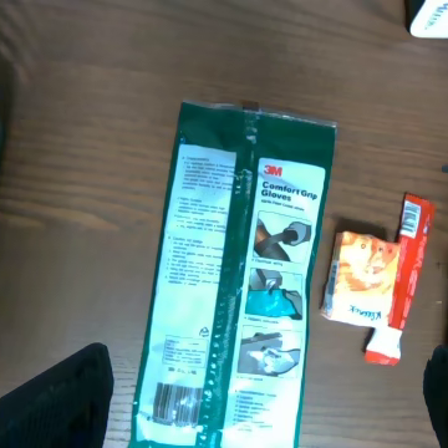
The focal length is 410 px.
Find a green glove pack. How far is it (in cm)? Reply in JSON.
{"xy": [219, 390], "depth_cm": 32.1}
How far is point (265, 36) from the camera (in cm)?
37.6
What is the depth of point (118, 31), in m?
0.355
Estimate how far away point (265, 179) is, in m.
0.344
